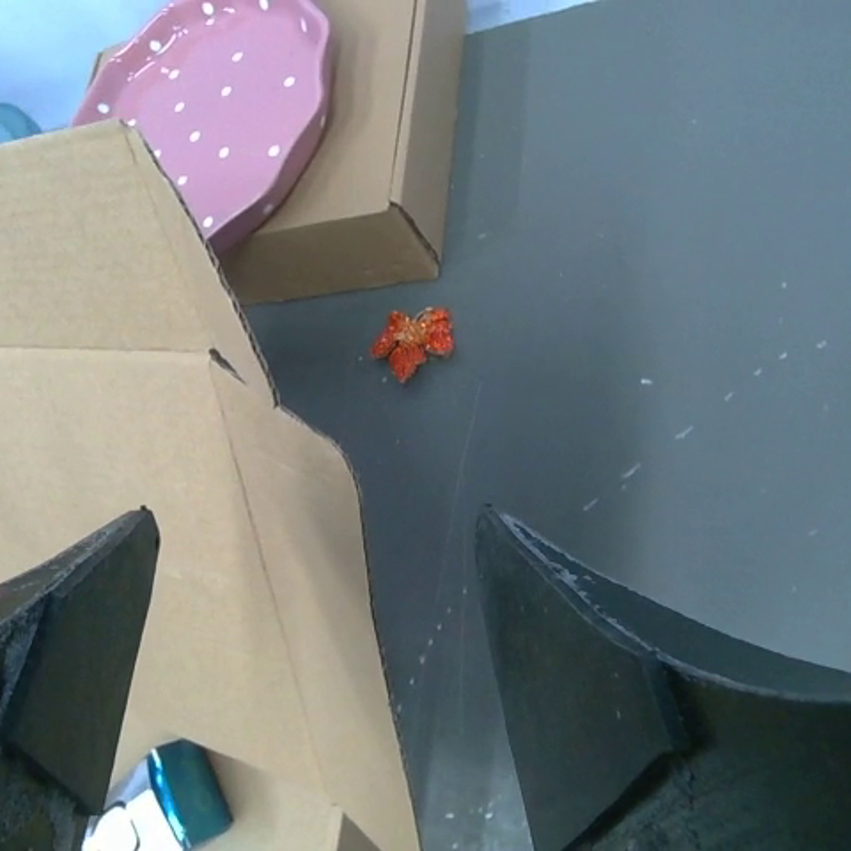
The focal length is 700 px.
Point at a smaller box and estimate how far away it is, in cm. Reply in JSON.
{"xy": [413, 160], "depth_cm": 34.5}
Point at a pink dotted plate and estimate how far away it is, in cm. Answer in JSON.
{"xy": [218, 107], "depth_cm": 40.0}
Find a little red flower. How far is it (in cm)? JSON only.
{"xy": [413, 337], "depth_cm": 36.6}
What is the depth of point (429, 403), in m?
0.359
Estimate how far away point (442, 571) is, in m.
0.330
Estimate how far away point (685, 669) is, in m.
0.071
